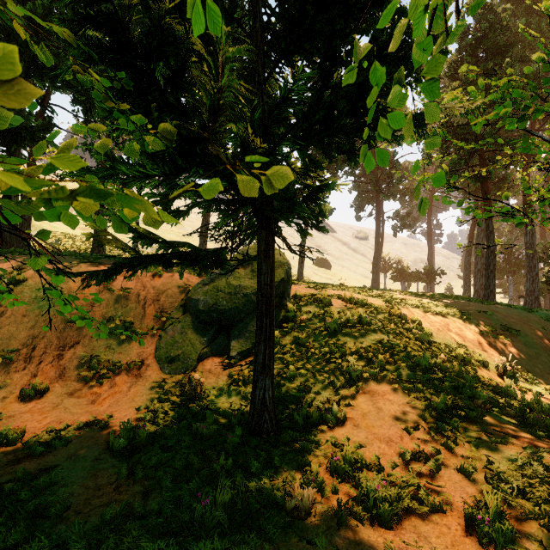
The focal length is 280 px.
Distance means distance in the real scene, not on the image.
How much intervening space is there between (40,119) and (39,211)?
27.4 meters

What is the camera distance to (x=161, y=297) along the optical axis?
36.1ft

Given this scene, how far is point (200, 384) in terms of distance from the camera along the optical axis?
321 inches

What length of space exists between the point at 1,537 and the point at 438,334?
13.2 m

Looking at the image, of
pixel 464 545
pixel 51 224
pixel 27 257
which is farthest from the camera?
pixel 51 224

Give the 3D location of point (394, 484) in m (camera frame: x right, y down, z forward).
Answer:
(1.89, 3.32, 4.37)

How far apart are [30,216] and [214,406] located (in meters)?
21.9

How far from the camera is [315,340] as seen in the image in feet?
31.4

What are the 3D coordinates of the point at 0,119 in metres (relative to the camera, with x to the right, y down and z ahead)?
(-1.27, -0.72, 1.27)

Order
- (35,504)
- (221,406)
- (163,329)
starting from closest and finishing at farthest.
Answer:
(35,504) < (221,406) < (163,329)

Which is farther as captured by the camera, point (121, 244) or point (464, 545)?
point (121, 244)

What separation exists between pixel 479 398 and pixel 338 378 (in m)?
3.41

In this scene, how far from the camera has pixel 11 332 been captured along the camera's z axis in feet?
26.7

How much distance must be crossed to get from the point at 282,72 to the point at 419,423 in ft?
28.6

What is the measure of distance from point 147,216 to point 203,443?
591 cm

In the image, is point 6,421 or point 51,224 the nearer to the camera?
point 6,421

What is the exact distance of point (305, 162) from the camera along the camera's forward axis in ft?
20.5

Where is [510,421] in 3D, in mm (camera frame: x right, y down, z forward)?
(5324, 3307, 6207)

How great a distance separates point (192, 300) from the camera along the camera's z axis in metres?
10.7

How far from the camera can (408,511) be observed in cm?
385

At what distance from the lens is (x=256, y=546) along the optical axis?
315 centimetres

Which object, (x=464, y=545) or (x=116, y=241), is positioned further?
(x=116, y=241)

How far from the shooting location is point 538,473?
432 centimetres
